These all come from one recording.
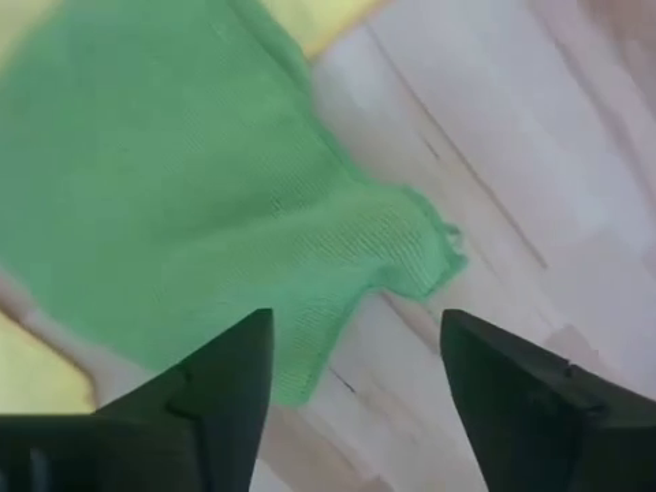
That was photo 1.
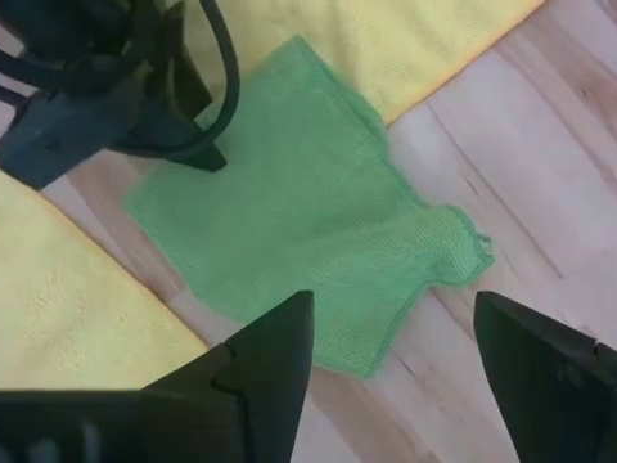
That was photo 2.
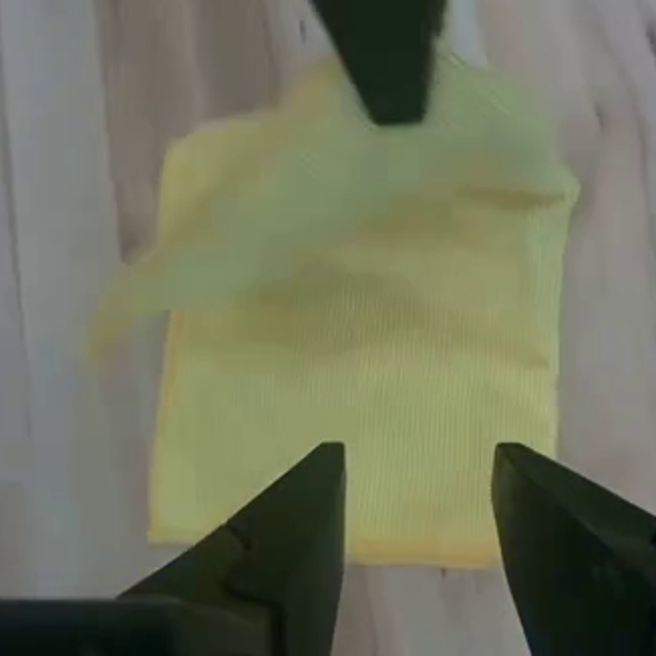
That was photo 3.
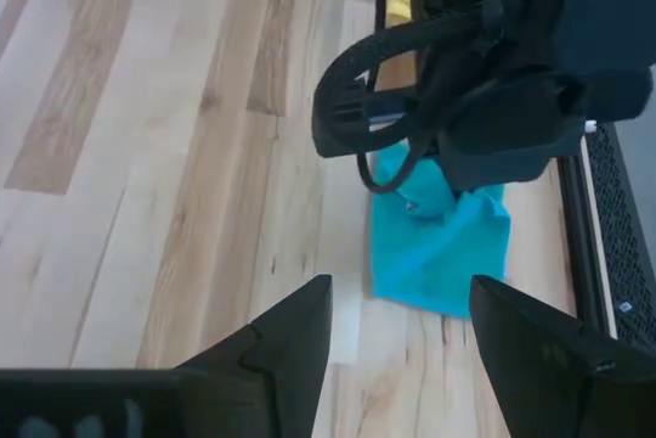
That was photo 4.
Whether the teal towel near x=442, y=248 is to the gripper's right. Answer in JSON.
{"answer": true}
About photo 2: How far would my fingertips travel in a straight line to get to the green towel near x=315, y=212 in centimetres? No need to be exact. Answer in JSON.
{"answer_cm": 17}
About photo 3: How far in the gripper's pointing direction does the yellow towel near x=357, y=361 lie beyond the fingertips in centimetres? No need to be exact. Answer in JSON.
{"answer_cm": 16}
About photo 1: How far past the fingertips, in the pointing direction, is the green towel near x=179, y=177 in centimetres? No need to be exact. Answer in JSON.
{"answer_cm": 11}
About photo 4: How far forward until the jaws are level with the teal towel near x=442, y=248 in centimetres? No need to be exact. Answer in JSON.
{"answer_cm": 26}
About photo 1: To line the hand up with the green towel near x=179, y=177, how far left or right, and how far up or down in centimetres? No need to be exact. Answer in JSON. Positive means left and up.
{"left_cm": 7, "up_cm": 1}
